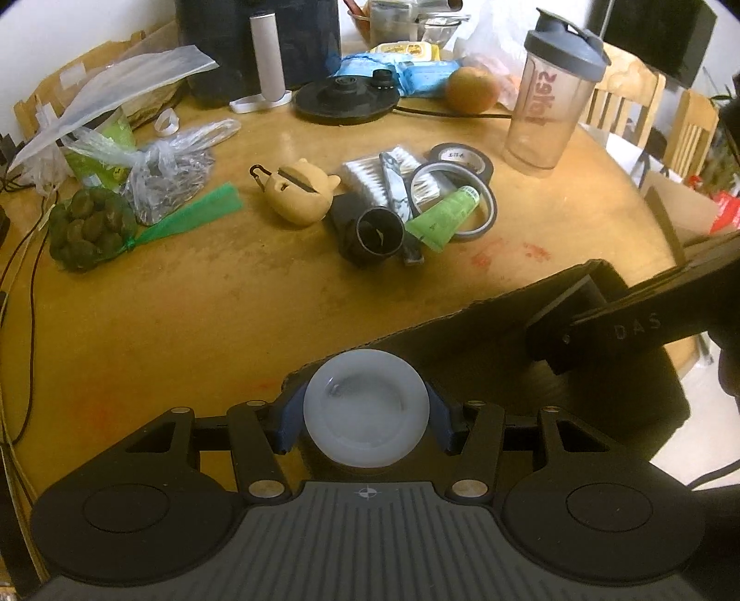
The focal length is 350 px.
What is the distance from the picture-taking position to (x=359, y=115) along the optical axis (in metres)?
0.367

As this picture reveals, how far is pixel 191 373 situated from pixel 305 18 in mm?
455

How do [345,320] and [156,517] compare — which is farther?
[345,320]

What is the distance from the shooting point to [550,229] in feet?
0.993

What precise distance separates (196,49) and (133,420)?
42.0 cm

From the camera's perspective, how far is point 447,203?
27.3 centimetres

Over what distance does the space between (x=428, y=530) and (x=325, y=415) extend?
0.076 m

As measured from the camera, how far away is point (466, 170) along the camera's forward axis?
0.297 m

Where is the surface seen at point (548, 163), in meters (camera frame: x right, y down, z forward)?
(0.203, -0.165, 0.327)

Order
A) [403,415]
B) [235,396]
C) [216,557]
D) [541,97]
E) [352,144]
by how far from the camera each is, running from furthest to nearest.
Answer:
[352,144] → [541,97] → [235,396] → [403,415] → [216,557]

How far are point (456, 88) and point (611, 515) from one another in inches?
18.55

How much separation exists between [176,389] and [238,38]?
1.405ft

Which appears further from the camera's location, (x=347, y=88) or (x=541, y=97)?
(x=347, y=88)

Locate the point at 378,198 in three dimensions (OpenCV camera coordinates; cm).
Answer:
(0.7, -9.4, 28.3)

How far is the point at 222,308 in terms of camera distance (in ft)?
0.810

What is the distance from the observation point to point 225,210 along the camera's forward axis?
0.300 meters

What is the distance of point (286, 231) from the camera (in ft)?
0.941

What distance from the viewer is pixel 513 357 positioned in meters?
0.230

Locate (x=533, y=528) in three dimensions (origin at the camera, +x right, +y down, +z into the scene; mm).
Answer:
(29, 39, 46)

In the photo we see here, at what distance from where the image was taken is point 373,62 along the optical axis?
43.0 centimetres

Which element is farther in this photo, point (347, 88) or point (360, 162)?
point (347, 88)

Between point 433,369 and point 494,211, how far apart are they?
16.0 centimetres

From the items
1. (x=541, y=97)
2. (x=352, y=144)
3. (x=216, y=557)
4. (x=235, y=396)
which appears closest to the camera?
(x=216, y=557)
